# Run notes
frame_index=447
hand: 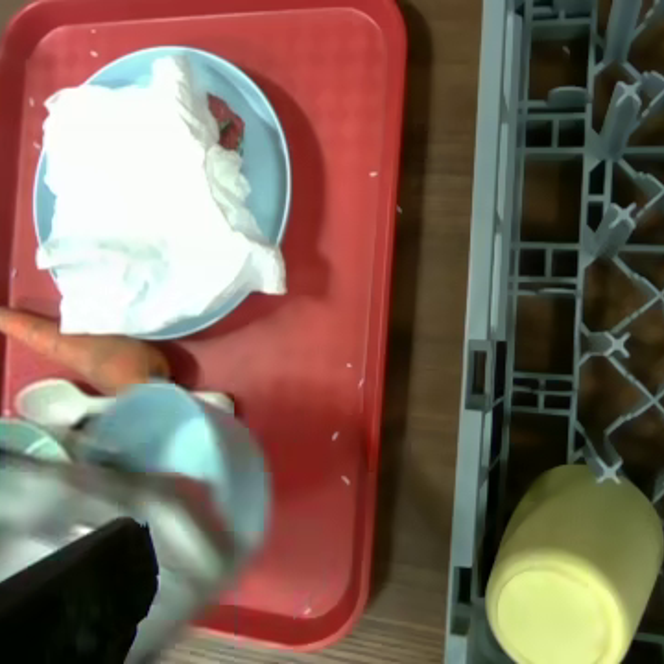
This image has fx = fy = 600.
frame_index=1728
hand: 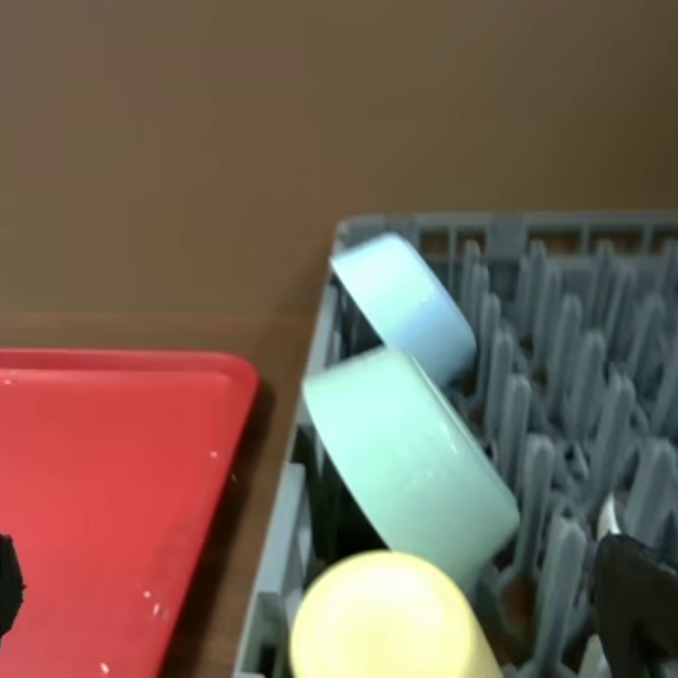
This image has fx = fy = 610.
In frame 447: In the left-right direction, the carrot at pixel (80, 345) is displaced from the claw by 8 in to the left.
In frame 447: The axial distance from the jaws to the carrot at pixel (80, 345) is 10 in.
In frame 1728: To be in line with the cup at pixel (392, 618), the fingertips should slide 1 in to the right.
